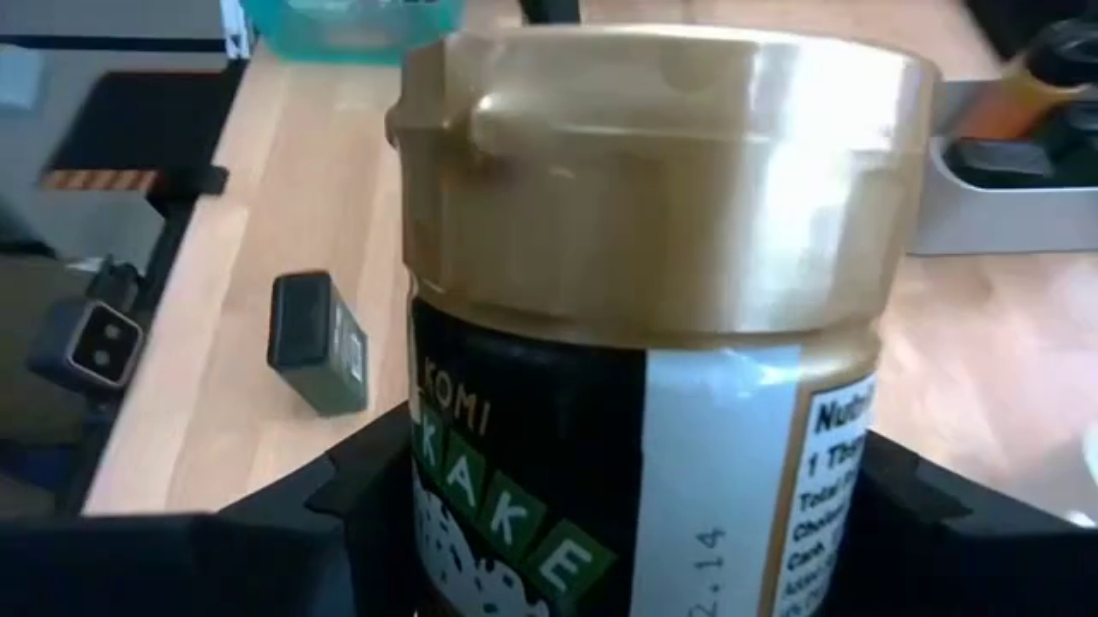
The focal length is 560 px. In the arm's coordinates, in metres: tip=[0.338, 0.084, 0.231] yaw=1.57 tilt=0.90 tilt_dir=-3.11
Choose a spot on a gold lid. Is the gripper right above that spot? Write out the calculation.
Gold lid: at (661, 172)
Going straight down, the gripper lands at: (607, 406)
Error right in the image ≈ 0.003 m
Error up in the image ≈ -0.002 m
Image right, in the arm's axes = (cos(yaw), sin(yaw)) = (cos(1.57), sin(1.57)) = (0.001, 1.000)
Image up, in the arm's axes = (-sin(yaw), cos(yaw)) = (-1.000, 0.001)
Move = error right × image right + error up × image up = 0.003 × (0.001, 1.000) + (-0.002) × (-1.000, 0.001) = (0.002, 0.003) m
Goal = tip + move = (0.338, 0.084) + (0.002, 0.003) = (0.340, 0.087) m
Length of the move = √(0.002² + 0.003²) = 0.004 m
Lined up (within 0.02 m)? 0.004 < 0.02, so yes
